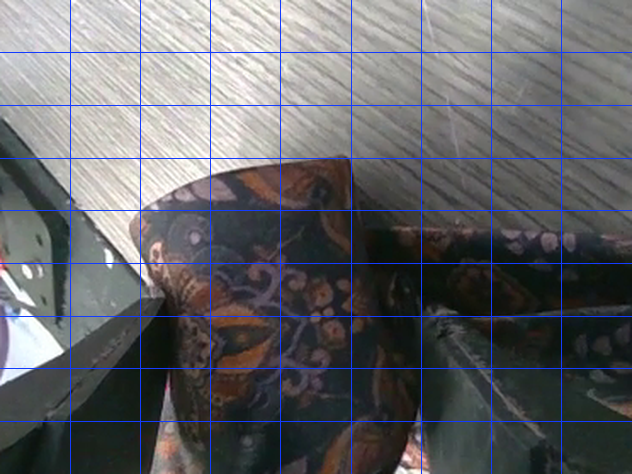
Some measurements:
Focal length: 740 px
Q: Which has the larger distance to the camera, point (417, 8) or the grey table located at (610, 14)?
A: point (417, 8)
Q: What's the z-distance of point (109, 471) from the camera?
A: around 10.6 cm
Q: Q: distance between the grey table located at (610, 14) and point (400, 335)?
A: around 7.0 cm
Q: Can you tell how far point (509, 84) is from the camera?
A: around 12.9 cm
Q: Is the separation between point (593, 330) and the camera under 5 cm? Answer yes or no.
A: no
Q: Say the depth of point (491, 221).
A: around 14.3 cm
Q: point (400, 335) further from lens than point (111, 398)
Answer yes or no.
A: yes
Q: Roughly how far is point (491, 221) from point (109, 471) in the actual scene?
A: around 8.3 cm
